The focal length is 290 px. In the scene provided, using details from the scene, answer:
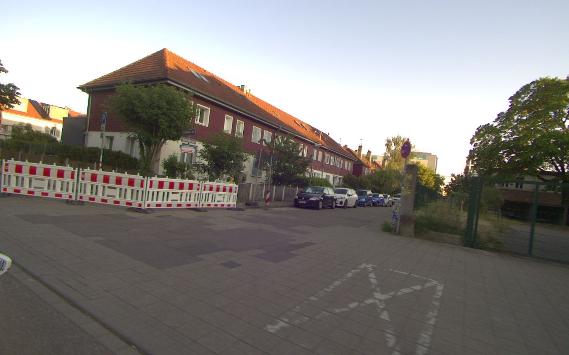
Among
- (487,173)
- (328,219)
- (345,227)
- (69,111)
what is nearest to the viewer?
(345,227)

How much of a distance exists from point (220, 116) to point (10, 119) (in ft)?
125

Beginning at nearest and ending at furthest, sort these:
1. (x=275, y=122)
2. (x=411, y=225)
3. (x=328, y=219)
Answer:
1. (x=411, y=225)
2. (x=328, y=219)
3. (x=275, y=122)

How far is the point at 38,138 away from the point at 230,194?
30.4 meters

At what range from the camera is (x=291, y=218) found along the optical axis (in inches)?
486

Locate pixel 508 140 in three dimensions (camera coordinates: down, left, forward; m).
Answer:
(-4.44, -22.53, 29.59)

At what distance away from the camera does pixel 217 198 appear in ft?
47.4

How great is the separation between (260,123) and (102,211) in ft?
55.5

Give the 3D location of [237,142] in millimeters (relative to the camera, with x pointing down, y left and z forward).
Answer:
(-2208, 2576, 15657)

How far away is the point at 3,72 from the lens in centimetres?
1639

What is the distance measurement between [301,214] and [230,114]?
976 centimetres

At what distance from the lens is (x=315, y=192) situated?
19215 millimetres

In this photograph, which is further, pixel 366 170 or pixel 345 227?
pixel 366 170

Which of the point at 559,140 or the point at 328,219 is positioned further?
the point at 559,140

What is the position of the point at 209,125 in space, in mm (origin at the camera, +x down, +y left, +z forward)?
(-3805, 5015, 19221)

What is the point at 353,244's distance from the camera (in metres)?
7.86

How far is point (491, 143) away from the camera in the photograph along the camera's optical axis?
107 feet

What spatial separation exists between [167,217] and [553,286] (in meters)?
9.58

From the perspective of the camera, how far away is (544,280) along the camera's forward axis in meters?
6.24

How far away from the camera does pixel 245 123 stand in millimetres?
22400

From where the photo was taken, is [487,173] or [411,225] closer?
[411,225]

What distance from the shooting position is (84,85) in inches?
807

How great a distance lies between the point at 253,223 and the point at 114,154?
10.5 metres
